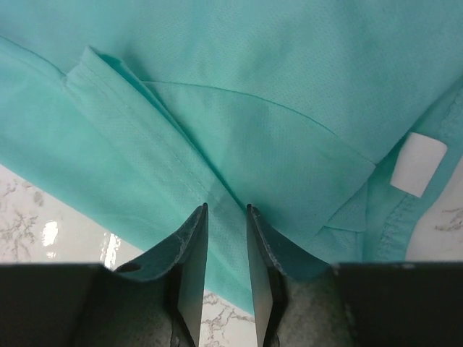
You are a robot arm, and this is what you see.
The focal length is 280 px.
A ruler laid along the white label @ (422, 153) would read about 27 mm.
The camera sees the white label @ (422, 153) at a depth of 132 mm.
